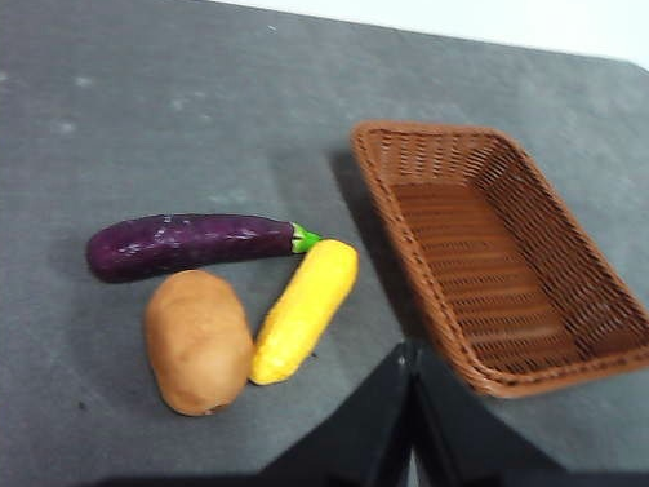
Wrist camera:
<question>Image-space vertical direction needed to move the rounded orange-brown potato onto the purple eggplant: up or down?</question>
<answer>Up</answer>
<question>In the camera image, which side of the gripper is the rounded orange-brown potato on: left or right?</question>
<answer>Left</answer>
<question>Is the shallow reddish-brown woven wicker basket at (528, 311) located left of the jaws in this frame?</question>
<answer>No</answer>
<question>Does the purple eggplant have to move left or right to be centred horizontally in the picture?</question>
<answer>Right</answer>
